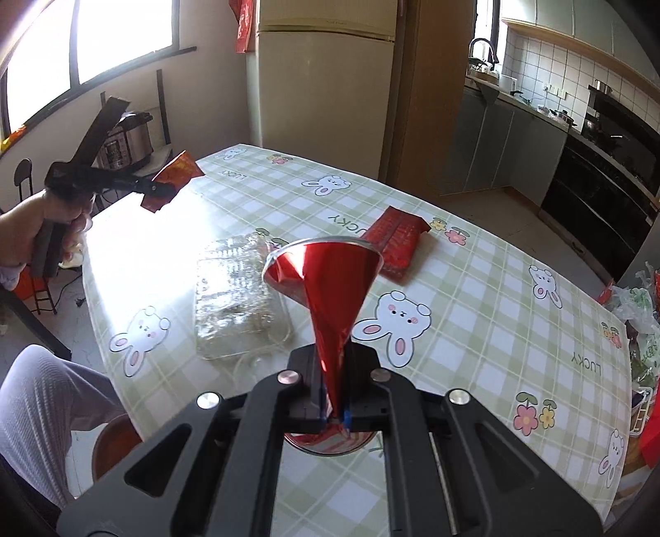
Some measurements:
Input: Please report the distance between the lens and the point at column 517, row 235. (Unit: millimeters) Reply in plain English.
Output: I'd say 1287 mm.
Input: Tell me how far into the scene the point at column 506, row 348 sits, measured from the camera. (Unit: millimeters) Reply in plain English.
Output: Roughly 252 mm from the viewpoint.
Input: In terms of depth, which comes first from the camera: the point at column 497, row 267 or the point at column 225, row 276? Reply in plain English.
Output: It's the point at column 225, row 276.
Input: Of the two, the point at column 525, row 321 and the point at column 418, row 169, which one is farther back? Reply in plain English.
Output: My answer is the point at column 418, row 169.
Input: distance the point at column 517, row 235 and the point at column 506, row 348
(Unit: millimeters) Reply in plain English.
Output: About 1445 mm apart.
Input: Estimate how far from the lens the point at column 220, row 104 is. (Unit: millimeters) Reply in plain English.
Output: 1044 mm from the camera.
